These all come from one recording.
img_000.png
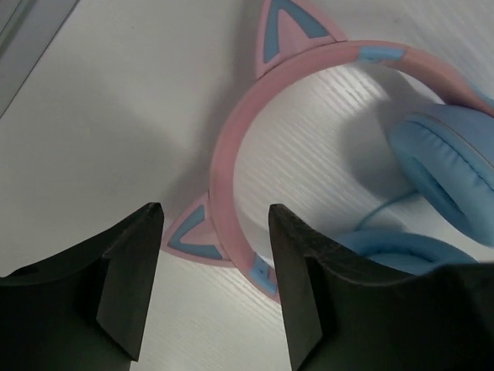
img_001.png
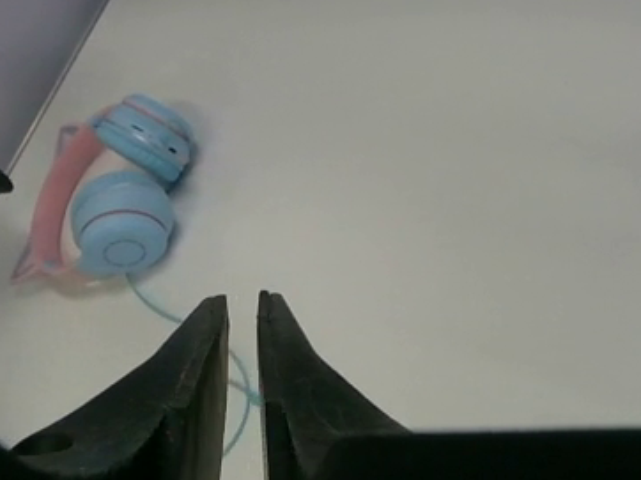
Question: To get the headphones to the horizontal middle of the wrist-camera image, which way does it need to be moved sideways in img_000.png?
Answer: left

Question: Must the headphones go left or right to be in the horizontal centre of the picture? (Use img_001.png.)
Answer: right

